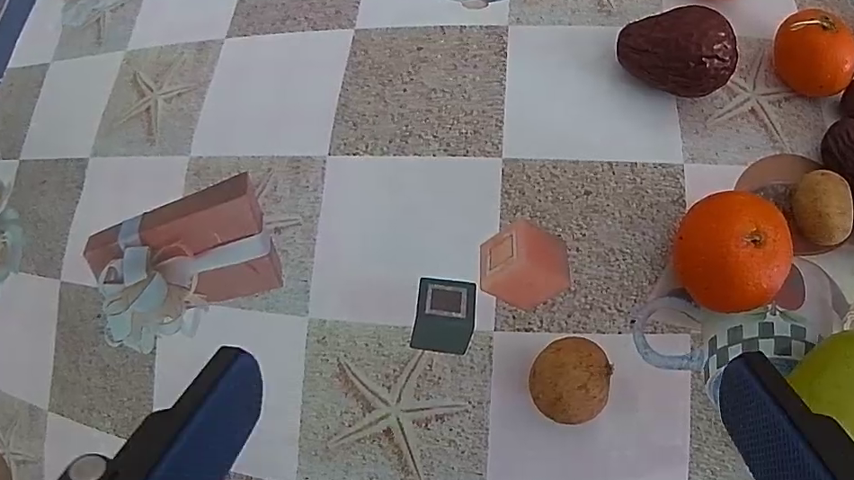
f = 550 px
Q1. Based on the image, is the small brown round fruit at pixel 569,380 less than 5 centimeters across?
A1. yes

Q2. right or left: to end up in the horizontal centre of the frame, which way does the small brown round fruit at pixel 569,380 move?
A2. left

